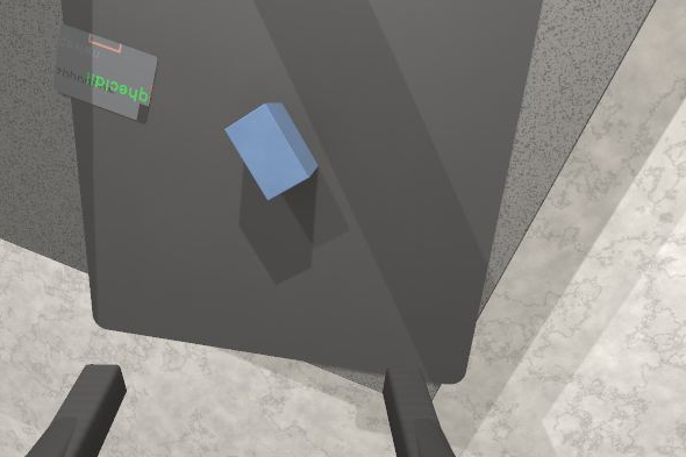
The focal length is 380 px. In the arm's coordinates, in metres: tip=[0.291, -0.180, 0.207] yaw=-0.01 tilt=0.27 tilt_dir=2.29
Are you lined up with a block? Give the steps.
Block: pixel (272, 149)
Where the gripper would land: (330, 194)
Offset right in the image ≈ -0.034 m
Offset up in the image ≈ 0.042 m
Image right, in the arm's axes = (cos(yaw), sin(yaw)) = (cos(-0.01), sin(-0.01)) = (1.000, -0.010)
Image up, in the arm's axes = (-sin(yaw), cos(yaw)) = (0.010, 1.000)
Move = offset right × image right + offset up × image up = -0.034 × (1.000, -0.010) + 0.042 × (0.010, 1.000) = (-0.034, 0.042) m
Target = tip + move = (0.291, -0.180) + (-0.034, 0.042) = (0.257, -0.138) m
Length of the move = √((-0.034)² + 0.042²) = 0.054 m
Lined up (within 0.02 m)? 0.054 ≥ 0.02, so no
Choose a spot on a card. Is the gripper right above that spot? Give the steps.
Card: pixel (104, 72)
Where the gripper would land: (330, 194)
Offset right in the image ≈ -0.188 m
Offset up in the image ≈ 0.092 m
Image right, in the arm's axes = (cos(yaw), sin(yaw)) = (cos(-0.01), sin(-0.01)) = (1.000, -0.010)
Image up, in the arm's axes = (-sin(yaw), cos(yaw)) = (0.010, 1.000)
Move = offset right × image right + offset up × image up = -0.188 × (1.000, -0.010) + 0.092 × (0.010, 1.000) = (-0.187, 0.094) m
Target = tip + move = (0.291, -0.180) + (-0.187, 0.094) = (0.104, -0.086) m
Length of the move = √((-0.187)² + 0.094²) = 0.209 m
Lined up (within 0.02 m)? 0.209 ≥ 0.02, so no
